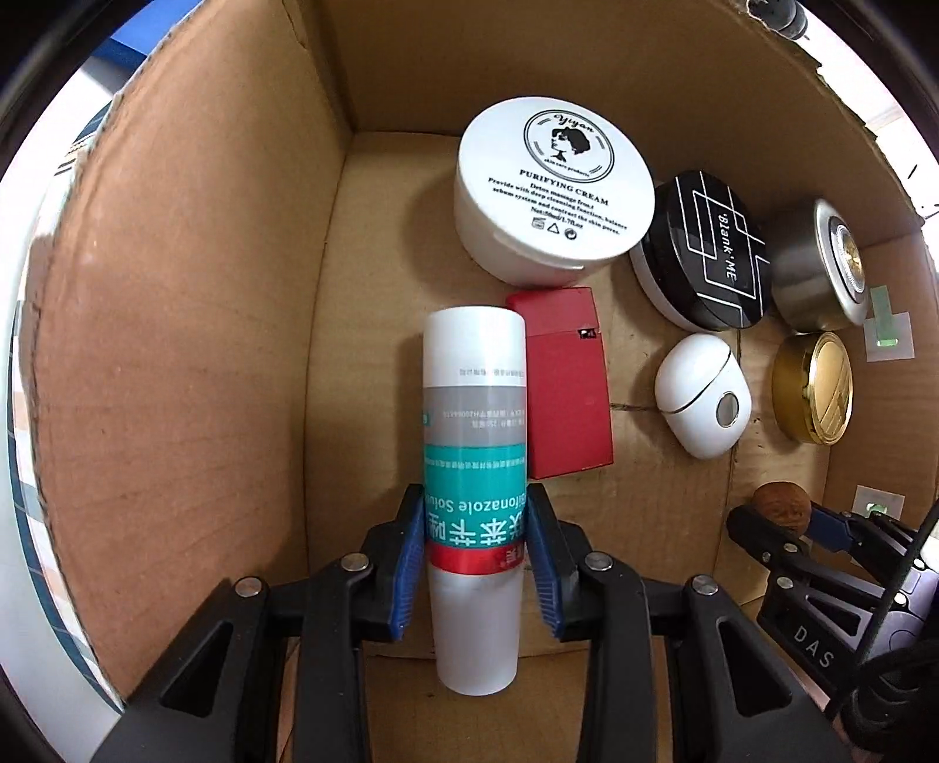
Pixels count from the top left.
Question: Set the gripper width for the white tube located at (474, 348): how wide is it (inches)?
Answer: 1.2in

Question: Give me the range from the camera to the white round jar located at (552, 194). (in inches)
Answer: 3.8in

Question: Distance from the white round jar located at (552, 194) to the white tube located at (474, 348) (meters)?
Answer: 0.055m

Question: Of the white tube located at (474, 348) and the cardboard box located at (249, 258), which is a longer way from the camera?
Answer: the white tube

